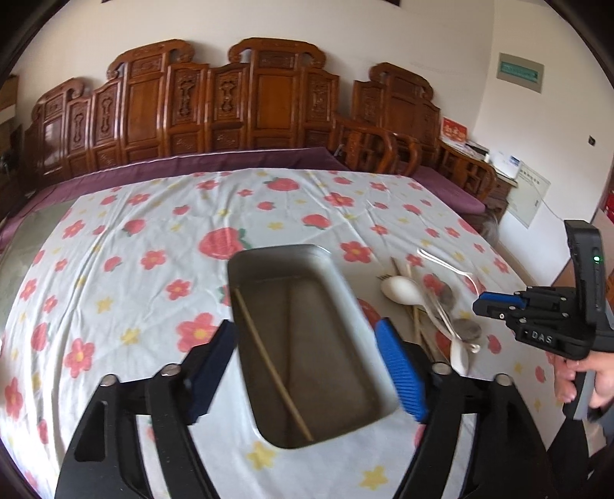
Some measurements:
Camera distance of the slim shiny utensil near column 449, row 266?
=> approx. 380 mm
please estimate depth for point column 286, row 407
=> approx. 187 mm
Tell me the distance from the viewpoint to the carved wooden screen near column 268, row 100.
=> approx. 991 mm
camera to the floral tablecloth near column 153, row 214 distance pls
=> approx. 383 mm
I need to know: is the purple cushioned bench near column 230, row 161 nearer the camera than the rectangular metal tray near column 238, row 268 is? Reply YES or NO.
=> NO
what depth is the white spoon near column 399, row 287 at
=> approx. 288 mm
